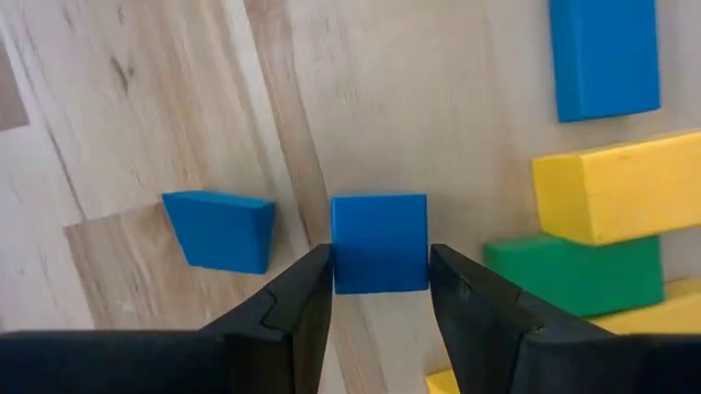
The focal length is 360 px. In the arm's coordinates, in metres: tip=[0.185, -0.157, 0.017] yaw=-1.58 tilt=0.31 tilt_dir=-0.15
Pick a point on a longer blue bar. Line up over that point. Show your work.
Longer blue bar: pixel (605, 57)
Going straight down, the gripper lands at: (385, 262)
Gap right in the image ≈ 0.082 m
Gap up in the image ≈ 0.070 m
Image right, in the arm's axes = (cos(yaw), sin(yaw)) = (cos(-1.58), sin(-1.58)) = (-0.009, -1.000)
Image up, in the arm's axes = (-sin(yaw), cos(yaw)) = (1.000, -0.009)
Move = gap right × image right + gap up × image up = 0.082 × (-0.009, -1.000) + 0.070 × (1.000, -0.009) = (0.069, -0.083) m
Goal = tip + move = (0.185, -0.157) + (0.069, -0.083) = (0.254, -0.240) m
Distance to move = √(0.069² + (-0.083)²) = 0.108 m
Already lined up (within 0.02 m)? 0.108 ≥ 0.02, so no
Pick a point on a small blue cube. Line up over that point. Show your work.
Small blue cube: pixel (380, 241)
Going straight down, the gripper lands at: (385, 262)
Gap right in the image ≈ -0.002 m
Gap up in the image ≈ 0.007 m
Image right, in the arm's axes = (cos(yaw), sin(yaw)) = (cos(-1.58), sin(-1.58)) = (-0.009, -1.000)
Image up, in the arm's axes = (-sin(yaw), cos(yaw)) = (1.000, -0.009)
Move = gap right × image right + gap up × image up = -0.002 × (-0.009, -1.000) + 0.007 × (1.000, -0.009) = (0.007, 0.002) m
Goal = tip + move = (0.185, -0.157) + (0.007, 0.002) = (0.192, -0.155) m
Distance to move = √(0.007² + 0.002²) = 0.007 m
Already lined up (within 0.02 m)? 0.007 < 0.02, so yes
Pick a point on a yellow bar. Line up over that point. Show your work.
Yellow bar: pixel (624, 199)
Going straight down, the gripper lands at: (385, 262)
Gap right in the image ≈ 0.077 m
Gap up in the image ≈ 0.019 m
Image right, in the arm's axes = (cos(yaw), sin(yaw)) = (cos(-1.58), sin(-1.58)) = (-0.009, -1.000)
Image up, in the arm's axes = (-sin(yaw), cos(yaw)) = (1.000, -0.009)
Move = gap right × image right + gap up × image up = 0.077 × (-0.009, -1.000) + 0.019 × (1.000, -0.009) = (0.018, -0.077) m
Goal = tip + move = (0.185, -0.157) + (0.018, -0.077) = (0.203, -0.234) m
Distance to move = √(0.018² + (-0.077)²) = 0.079 m
Already lined up (within 0.02 m)? 0.079 ≥ 0.02, so no
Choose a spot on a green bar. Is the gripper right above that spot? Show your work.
Green bar: pixel (575, 275)
Going straight down, the gripper lands at: (385, 262)
Gap right in the image ≈ 0.070 m
Gap up in the image ≈ -0.008 m
Image right, in the arm's axes = (cos(yaw), sin(yaw)) = (cos(-1.58), sin(-1.58)) = (-0.009, -1.000)
Image up, in the arm's axes = (-sin(yaw), cos(yaw)) = (1.000, -0.009)
Move = gap right × image right + gap up × image up = 0.070 × (-0.009, -1.000) + (-0.008) × (1.000, -0.009) = (-0.009, -0.070) m
Goal = tip + move = (0.185, -0.157) + (-0.009, -0.070) = (0.176, -0.227) m
Distance to move = √((-0.009)² + (-0.070)²) = 0.071 m
Lined up (within 0.02 m)? 0.071 ≥ 0.02, so no
